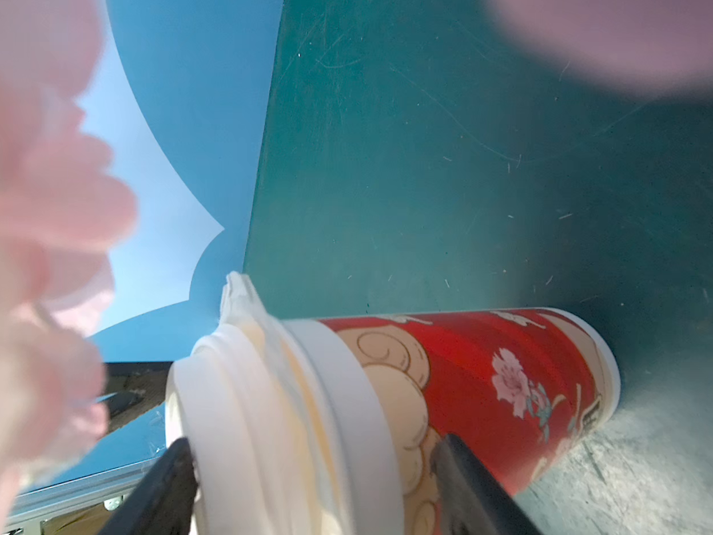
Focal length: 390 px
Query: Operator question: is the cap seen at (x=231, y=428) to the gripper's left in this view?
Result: yes
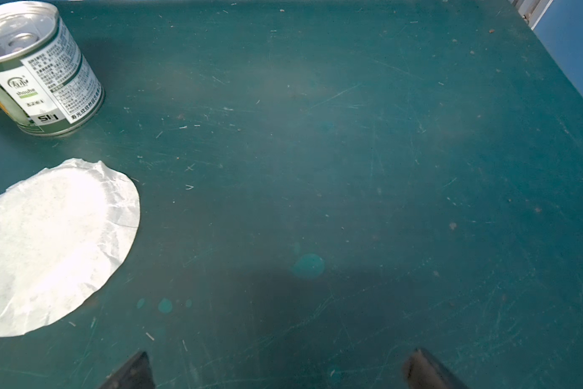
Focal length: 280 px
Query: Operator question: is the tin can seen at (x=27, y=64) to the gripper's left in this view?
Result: yes
